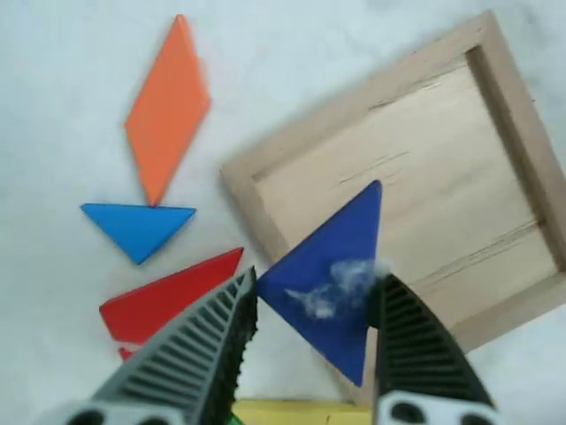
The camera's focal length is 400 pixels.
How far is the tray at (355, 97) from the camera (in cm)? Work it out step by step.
Physical size ≈ 12.5 cm
Edges: (352, 87), (484, 343)
Size in the image = sqrt((484 - 352)^2 + (343 - 87)^2) = 288 px
Distance from the camera = focal length * physical size / size in the image = 400 * 12.5 / 288 = 17.4 cm
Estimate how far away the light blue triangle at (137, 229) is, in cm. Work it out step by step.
Physical size ≈ 2.5 cm
Edges: (136, 264), (138, 205)
Size in the image = sqrt((138 - 136)^2 + (264 - 205)^2) = 59 px
Distance from the camera = focal length * physical size / size in the image = 400 * 2.5 / 59 = 16.9 cm
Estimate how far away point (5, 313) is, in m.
0.182
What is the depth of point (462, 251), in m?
0.173
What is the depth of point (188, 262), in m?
0.177
